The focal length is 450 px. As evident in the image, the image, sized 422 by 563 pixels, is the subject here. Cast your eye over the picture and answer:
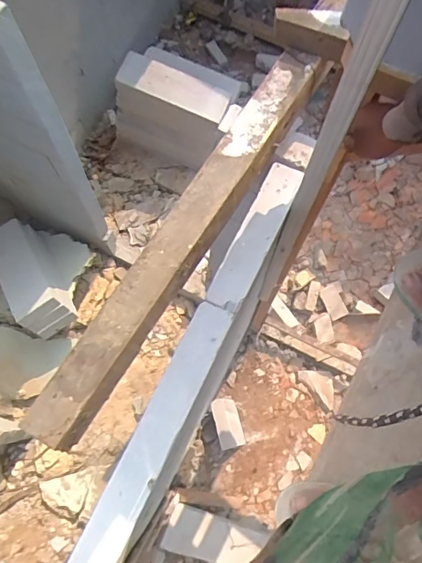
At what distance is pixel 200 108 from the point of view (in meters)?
2.362

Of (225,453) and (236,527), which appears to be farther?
(225,453)

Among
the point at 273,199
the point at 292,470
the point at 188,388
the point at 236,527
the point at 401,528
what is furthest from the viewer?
the point at 292,470

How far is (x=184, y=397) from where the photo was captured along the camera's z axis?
0.828m

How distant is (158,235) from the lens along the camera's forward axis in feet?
2.670

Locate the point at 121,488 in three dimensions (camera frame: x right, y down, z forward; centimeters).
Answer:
(-15.9, 36.8, 78.4)

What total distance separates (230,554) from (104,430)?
945 mm

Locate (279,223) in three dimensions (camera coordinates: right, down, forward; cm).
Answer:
(14.0, -11.8, 92.0)

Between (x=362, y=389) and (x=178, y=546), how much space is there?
1963 mm

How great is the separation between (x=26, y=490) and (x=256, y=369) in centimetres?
149.2

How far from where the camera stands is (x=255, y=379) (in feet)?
9.044

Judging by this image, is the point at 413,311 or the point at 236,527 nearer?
the point at 413,311

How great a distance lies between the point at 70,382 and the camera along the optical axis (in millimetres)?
742

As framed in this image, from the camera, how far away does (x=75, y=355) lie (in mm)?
753

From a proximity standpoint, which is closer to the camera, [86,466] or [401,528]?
[401,528]

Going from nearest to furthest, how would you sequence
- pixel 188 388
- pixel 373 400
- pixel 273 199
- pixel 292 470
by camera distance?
pixel 373 400, pixel 188 388, pixel 273 199, pixel 292 470

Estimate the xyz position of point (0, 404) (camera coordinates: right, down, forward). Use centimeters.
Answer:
(-112.0, 65.7, 235.1)

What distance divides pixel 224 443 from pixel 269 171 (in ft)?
6.262

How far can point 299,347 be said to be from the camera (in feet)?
9.156

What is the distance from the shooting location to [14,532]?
2389 millimetres

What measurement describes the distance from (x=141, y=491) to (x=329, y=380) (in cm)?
213.7

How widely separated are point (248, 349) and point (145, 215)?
1083 millimetres

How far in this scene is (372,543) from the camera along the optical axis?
0.242m
